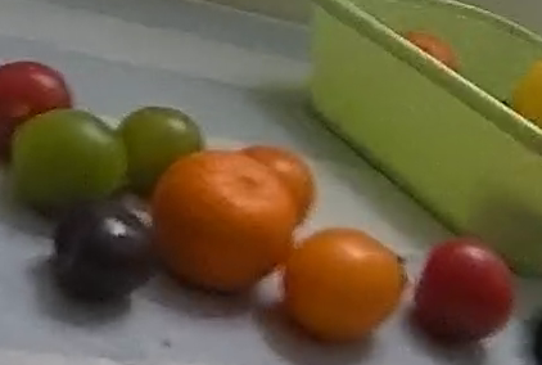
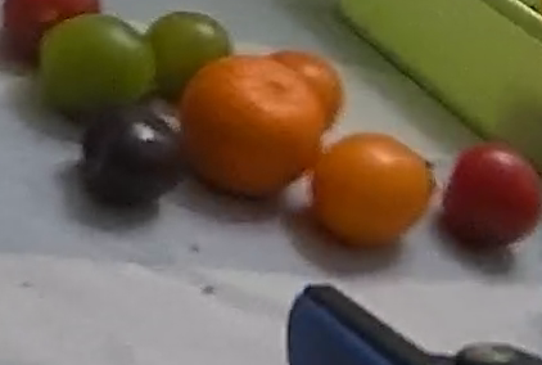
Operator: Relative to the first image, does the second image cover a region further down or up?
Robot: Down.
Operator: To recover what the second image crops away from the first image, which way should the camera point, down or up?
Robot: Up.
